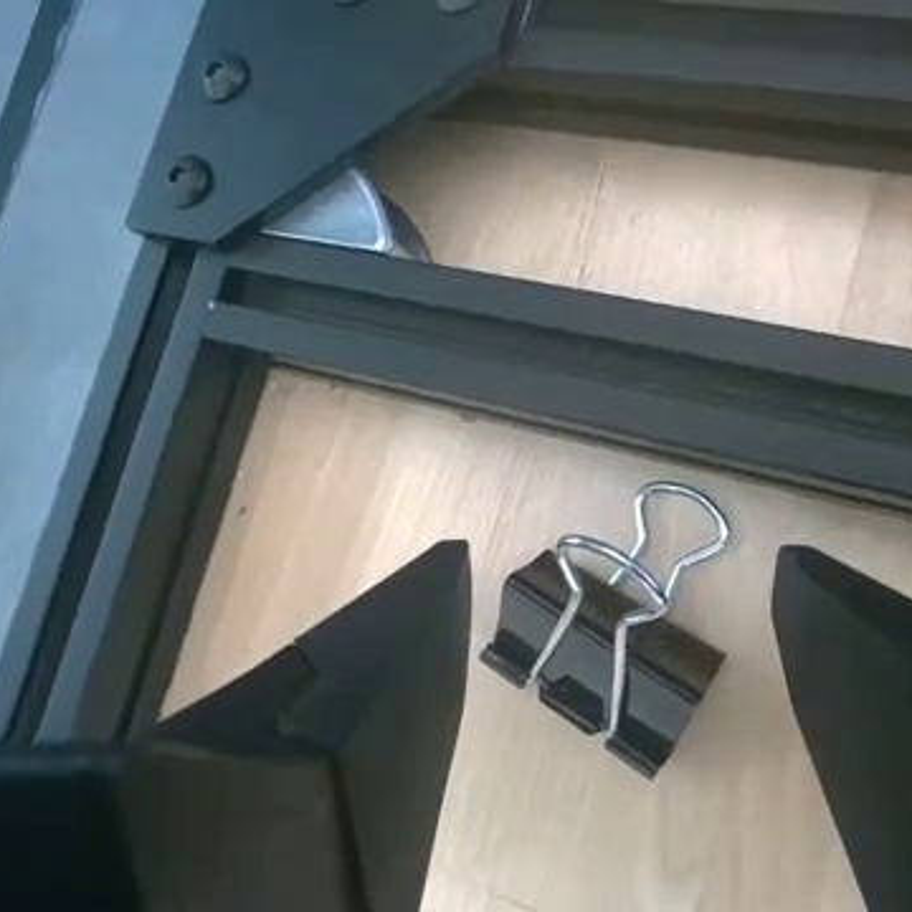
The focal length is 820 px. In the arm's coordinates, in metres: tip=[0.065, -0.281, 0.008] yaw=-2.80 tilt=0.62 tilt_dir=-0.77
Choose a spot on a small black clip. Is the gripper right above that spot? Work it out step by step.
Small black clip: pixel (621, 675)
Going straight down, the gripper lands at: (657, 597)
Error right in the picture ≈ -0.005 m
Error up in the picture ≈ -0.011 m
Picture right, in the arm's axes = (cos(yaw), sin(yaw)) = (cos(-2.80), sin(-2.80)) = (-0.942, -0.335)
Picture up, in the arm's axes = (-sin(yaw), cos(yaw)) = (0.335, -0.942)
Move = error right × picture right + error up × picture up = -0.005 × (-0.942, -0.335) + (-0.011) × (0.335, -0.942) = (0.001, 0.012) m
Target = tip + move = (0.065, -0.281) + (0.001, 0.012) = (0.066, -0.269) m
Distance to move = √(0.001² + 0.012²) = 0.012 m
Lined up (within 0.02 m)? 0.012 < 0.02, so yes
